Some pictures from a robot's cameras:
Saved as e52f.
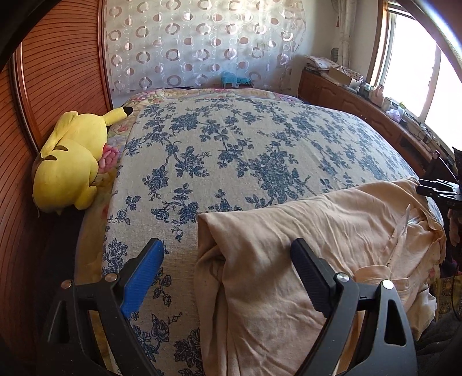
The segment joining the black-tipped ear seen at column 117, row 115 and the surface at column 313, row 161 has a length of 26.8 inches.
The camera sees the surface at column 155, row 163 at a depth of 7.7 inches.
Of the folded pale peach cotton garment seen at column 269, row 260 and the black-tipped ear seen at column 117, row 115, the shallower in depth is the folded pale peach cotton garment.
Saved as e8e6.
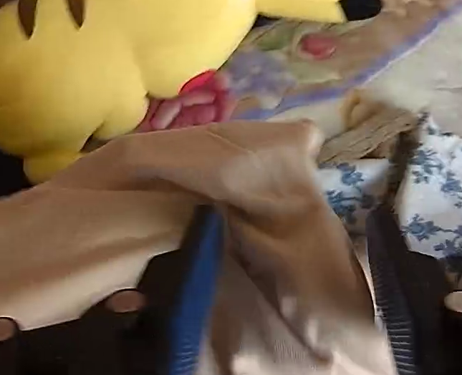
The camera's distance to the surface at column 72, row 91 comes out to 15.9 inches.
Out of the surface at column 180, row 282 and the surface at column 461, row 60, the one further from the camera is the surface at column 461, row 60.
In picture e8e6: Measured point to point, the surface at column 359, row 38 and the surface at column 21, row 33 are 16.9 inches apart.
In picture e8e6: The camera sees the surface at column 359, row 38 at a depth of 22.2 inches.
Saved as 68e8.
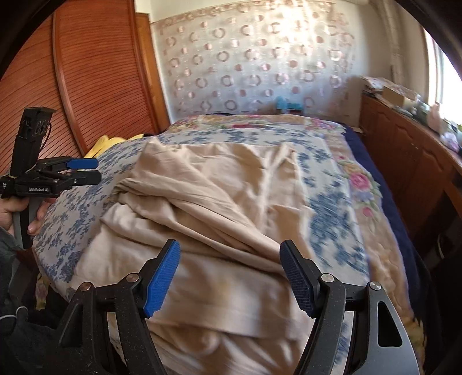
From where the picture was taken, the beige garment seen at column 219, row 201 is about 8.0 inches away.
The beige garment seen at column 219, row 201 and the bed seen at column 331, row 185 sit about 6.9 inches from each other.
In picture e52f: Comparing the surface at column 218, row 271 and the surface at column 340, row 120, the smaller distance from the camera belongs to the surface at column 218, row 271.
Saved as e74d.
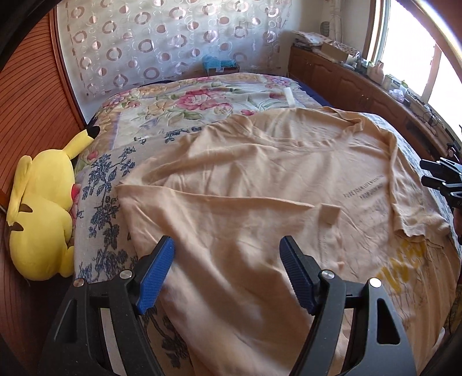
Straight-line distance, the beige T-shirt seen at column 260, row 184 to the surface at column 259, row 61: 78.7 inches.
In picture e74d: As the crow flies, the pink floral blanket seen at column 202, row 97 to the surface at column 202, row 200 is 34.4 inches.
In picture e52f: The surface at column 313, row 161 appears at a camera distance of 8.9 inches.
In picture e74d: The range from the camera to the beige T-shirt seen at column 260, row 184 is 6.4 inches.
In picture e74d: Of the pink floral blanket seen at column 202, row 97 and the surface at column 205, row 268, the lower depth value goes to the surface at column 205, row 268.
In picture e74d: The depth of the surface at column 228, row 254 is 4.6 inches.
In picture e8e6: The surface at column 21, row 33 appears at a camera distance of 15.6 inches.
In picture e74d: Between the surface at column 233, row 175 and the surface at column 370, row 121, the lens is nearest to the surface at column 233, row 175.
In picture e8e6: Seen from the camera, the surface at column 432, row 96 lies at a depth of 21.9 inches.
